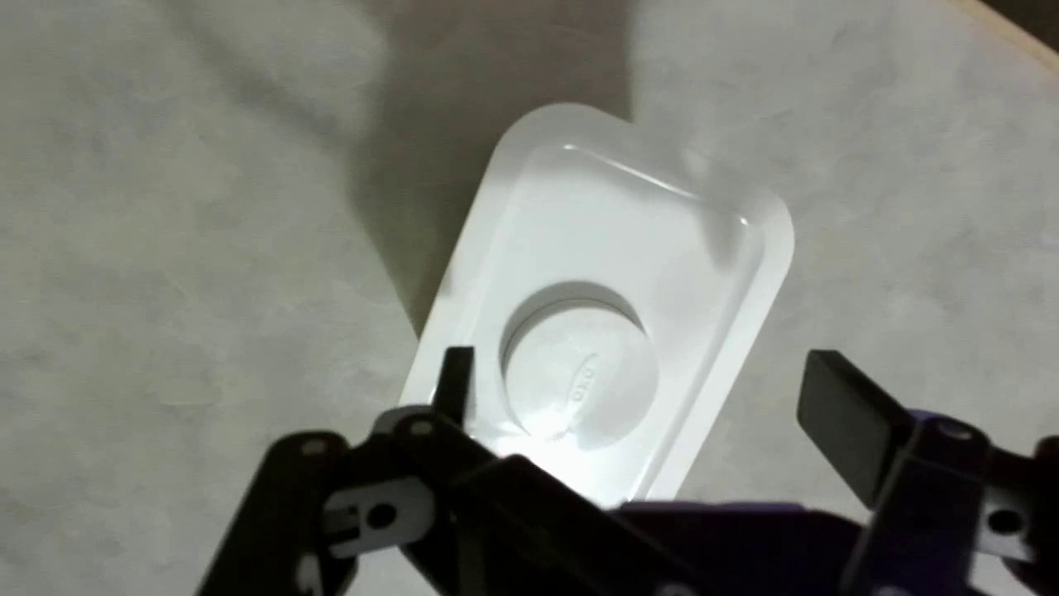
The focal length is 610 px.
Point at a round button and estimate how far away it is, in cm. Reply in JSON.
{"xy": [579, 362], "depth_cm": 20.0}
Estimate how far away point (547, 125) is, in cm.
18.2
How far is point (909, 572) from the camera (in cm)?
7.3
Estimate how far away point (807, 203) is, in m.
0.37
